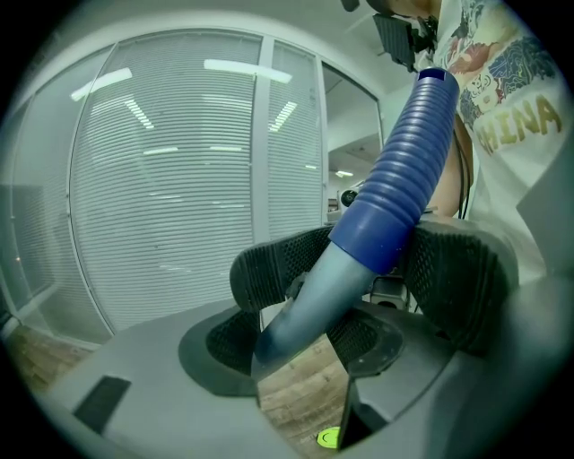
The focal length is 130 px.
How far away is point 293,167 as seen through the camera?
0.84 meters

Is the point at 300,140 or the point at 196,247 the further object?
the point at 300,140

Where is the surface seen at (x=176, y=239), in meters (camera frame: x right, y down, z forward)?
(-0.619, 0.061, 0.599)

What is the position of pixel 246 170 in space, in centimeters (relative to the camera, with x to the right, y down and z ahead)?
(-25.6, -33.0, 71.4)

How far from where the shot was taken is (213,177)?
2.106 ft

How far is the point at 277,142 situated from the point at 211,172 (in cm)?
43.8

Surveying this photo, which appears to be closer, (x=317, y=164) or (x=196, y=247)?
(x=196, y=247)

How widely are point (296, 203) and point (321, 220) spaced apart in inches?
10.02

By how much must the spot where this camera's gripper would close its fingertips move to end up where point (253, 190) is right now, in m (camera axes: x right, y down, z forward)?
(-0.225, -0.272, 0.634)

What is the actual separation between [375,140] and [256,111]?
8.104ft

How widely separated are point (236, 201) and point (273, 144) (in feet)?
1.36

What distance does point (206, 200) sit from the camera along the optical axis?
25.49 inches

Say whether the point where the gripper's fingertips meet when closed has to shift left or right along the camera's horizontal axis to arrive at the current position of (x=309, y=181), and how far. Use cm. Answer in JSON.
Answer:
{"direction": "right", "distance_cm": 12.2}

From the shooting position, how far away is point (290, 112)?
75.2cm

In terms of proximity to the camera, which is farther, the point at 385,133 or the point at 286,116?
the point at 385,133

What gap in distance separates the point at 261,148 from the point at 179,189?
1.662 ft

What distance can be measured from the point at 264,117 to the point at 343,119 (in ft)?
8.25

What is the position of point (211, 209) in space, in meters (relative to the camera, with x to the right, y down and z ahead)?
(-0.432, -0.104, 0.665)

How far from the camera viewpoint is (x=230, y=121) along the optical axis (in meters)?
0.62

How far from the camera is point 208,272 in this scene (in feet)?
2.30

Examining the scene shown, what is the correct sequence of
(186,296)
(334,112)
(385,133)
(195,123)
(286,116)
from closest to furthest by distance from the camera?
(195,123)
(186,296)
(286,116)
(385,133)
(334,112)

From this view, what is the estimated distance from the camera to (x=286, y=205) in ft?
2.83

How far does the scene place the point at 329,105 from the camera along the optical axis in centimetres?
242.9

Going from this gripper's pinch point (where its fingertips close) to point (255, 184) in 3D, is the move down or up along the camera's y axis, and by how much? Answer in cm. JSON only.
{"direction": "up", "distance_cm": 30.9}

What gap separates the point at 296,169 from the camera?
2.795 feet

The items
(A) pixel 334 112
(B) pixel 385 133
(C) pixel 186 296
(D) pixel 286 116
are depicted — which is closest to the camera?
(C) pixel 186 296

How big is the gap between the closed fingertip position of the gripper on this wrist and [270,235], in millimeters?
747
